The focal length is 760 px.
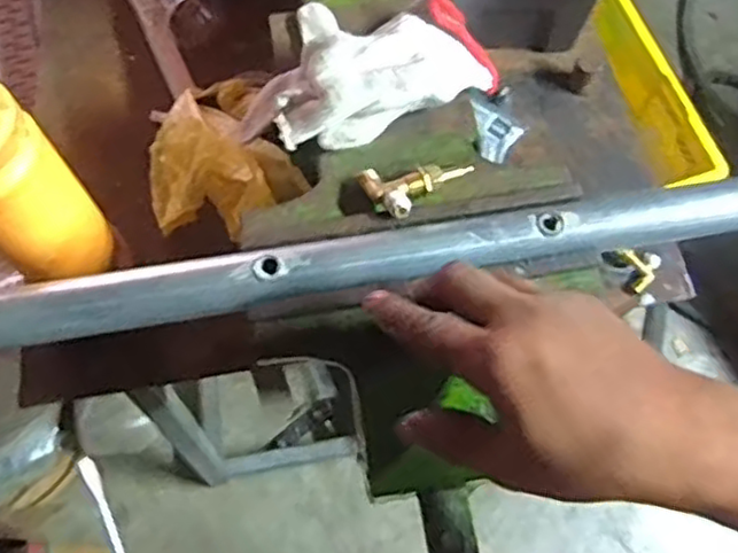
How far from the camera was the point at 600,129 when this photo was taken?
73.1 centimetres

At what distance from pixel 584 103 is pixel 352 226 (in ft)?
1.318

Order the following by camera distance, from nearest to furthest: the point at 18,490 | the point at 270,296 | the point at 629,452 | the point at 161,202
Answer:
the point at 629,452
the point at 270,296
the point at 161,202
the point at 18,490

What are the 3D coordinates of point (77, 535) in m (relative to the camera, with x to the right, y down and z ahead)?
(-0.430, 0.372, 1.220)

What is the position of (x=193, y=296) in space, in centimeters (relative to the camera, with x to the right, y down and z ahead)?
(-9.3, 0.7, 41.9)

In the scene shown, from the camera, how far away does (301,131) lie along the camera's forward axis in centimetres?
49.4

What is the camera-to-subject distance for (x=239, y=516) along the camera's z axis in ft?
4.068

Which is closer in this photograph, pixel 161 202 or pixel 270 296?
pixel 270 296

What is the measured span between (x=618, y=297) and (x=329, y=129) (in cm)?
31.9

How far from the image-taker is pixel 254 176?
0.619m

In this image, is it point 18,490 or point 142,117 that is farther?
point 18,490

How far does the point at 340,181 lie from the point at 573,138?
1.175ft

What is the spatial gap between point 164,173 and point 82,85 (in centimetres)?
15.5

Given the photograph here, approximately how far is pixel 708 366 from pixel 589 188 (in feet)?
2.909

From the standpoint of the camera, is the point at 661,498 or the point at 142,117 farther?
the point at 142,117

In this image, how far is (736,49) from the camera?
172.2 cm

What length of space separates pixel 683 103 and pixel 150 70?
0.934 m

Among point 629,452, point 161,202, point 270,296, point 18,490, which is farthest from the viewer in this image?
point 18,490

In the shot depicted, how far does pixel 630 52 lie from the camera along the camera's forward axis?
134.2cm

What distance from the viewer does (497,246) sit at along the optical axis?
0.423 meters

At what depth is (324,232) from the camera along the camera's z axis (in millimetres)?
430

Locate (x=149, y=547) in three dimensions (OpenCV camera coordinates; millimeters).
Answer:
(-312, 378, 1177)

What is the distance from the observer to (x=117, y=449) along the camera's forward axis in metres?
1.268
